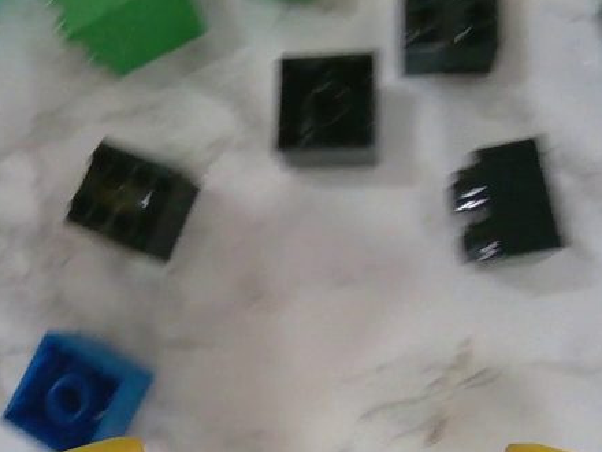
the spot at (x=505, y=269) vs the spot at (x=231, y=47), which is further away the spot at (x=231, y=47)
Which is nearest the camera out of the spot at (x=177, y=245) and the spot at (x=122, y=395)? the spot at (x=122, y=395)
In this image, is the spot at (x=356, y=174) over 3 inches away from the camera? yep
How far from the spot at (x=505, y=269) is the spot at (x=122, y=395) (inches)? 5.0 inches
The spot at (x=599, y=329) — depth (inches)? 6.3 inches
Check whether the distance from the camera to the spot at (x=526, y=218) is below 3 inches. nope
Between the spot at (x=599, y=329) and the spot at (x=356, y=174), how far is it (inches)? 3.6 inches
